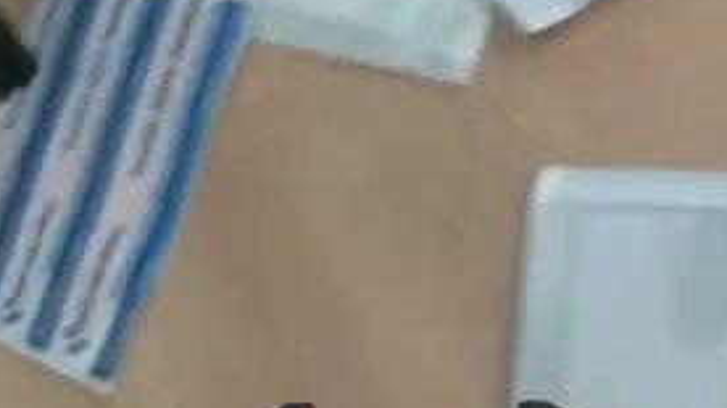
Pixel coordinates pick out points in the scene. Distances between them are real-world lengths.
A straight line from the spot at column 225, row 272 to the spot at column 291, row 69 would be 4.1 cm long.
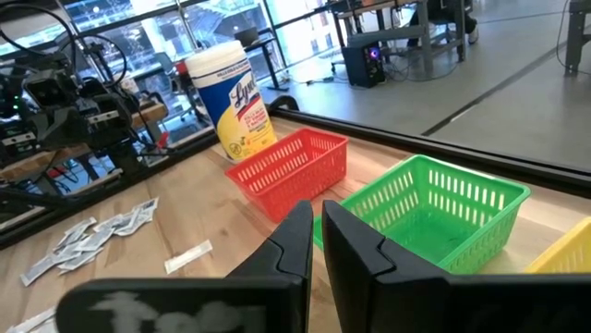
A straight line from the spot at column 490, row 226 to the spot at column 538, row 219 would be 9.7 cm long.
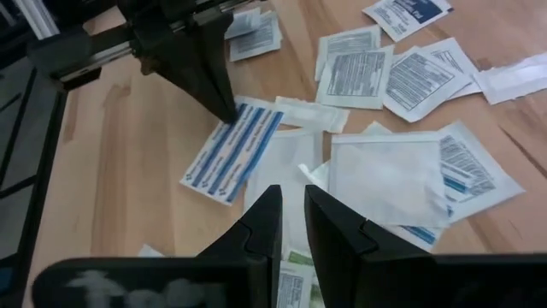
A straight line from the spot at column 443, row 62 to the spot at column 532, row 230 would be 11.4 cm long.
